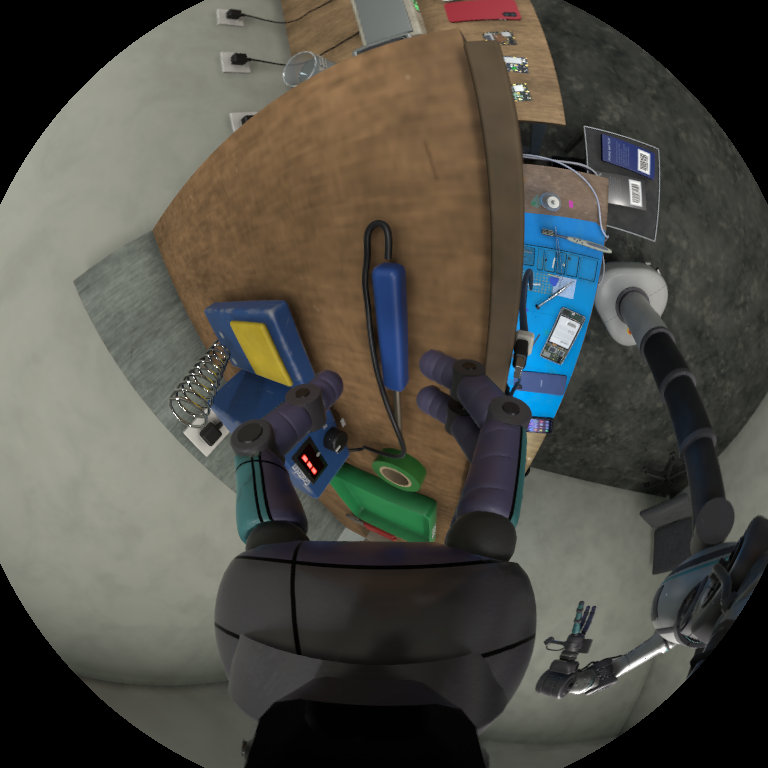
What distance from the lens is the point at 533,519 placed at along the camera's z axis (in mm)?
1712

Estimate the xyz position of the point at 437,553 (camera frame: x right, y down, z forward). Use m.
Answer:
(0.008, 0.024, 0.031)

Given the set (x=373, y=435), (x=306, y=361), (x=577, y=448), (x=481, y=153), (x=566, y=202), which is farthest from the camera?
(x=577, y=448)

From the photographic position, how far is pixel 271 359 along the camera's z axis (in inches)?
7.93

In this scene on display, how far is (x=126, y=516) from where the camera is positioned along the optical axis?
0.977ft

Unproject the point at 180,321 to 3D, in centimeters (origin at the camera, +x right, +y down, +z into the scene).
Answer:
(-36.8, -11.3, 34.9)

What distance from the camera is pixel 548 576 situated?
51.44 inches

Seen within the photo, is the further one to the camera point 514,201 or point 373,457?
point 373,457

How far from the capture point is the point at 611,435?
54.68 inches

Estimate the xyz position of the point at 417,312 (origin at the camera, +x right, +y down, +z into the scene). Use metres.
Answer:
(0.020, -0.042, 0.147)

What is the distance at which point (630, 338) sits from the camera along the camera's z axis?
30.94 inches

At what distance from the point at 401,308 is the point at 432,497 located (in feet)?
0.895

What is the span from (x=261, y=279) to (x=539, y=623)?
7.937ft

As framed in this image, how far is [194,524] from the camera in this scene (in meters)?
0.468

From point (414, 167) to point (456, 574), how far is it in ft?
0.462

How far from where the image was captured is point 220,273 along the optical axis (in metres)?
0.222

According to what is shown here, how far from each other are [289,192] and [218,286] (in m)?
0.177

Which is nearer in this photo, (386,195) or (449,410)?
(449,410)

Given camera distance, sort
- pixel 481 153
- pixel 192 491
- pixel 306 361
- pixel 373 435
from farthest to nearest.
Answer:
1. pixel 192 491
2. pixel 373 435
3. pixel 306 361
4. pixel 481 153

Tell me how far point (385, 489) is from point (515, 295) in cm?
30.5

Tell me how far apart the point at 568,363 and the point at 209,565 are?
1.224 metres

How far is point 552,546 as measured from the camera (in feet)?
4.863

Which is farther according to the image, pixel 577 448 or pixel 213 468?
pixel 577 448
